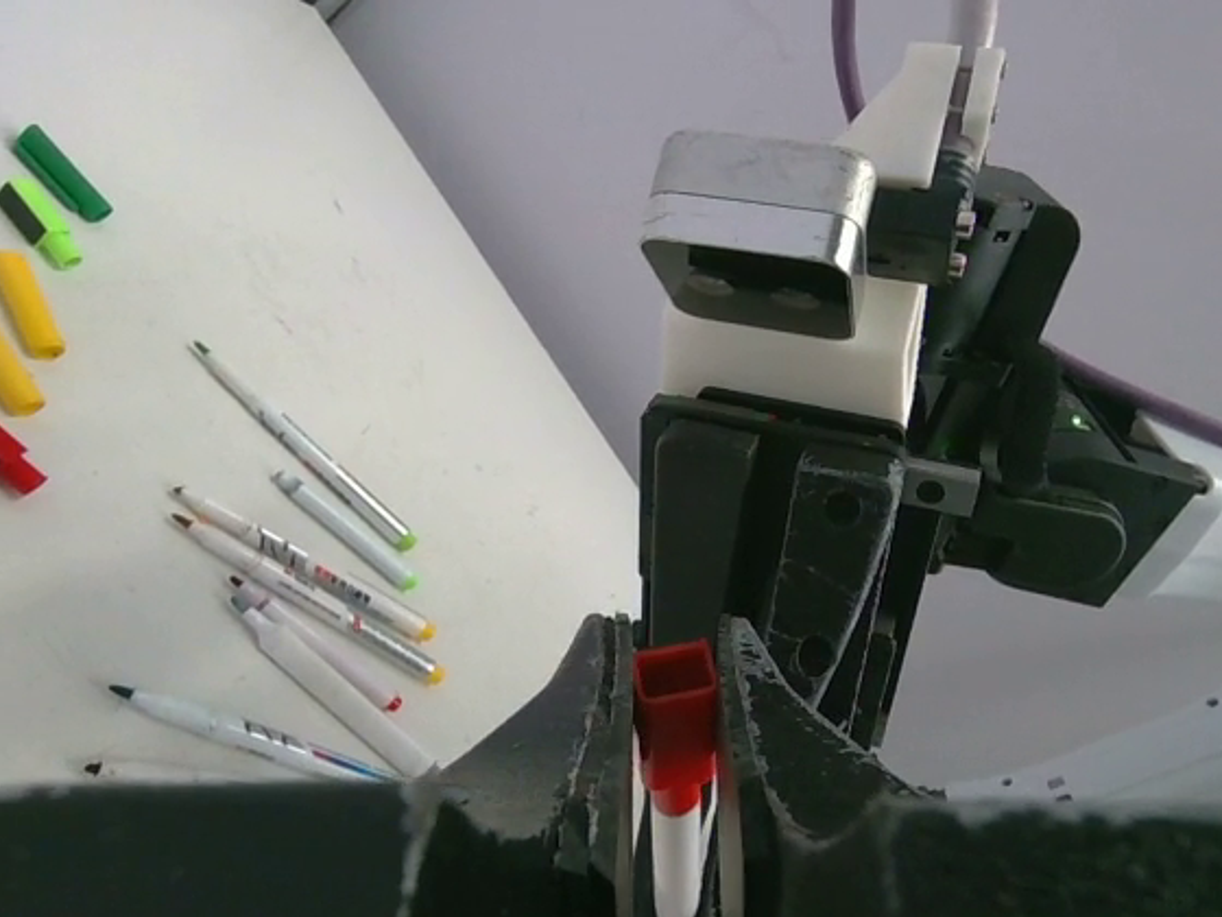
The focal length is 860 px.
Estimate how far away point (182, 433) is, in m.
0.36
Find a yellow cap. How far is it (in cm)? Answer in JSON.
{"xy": [9, 380], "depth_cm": 29.5}
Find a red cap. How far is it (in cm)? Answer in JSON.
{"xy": [673, 677], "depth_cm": 13.8}
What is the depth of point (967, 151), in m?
0.17
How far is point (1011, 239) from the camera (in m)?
0.24
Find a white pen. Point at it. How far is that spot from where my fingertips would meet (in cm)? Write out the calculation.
Where the fingertips would meet: pixel (682, 636), depth ≈ 14.9 cm
White pen: pixel (358, 594), depth ≈ 38.4 cm
Ahead = object depth − fingertip depth = 38.4 − 14.9 = 23.5 cm
Right of the fingertips ≈ -14.6 cm
Down from the fingertips ≈ 1.0 cm
Distance = √(ahead² + right² + down²) = √(23.5² + (-14.6)² + 1.0²) = 27.7 cm
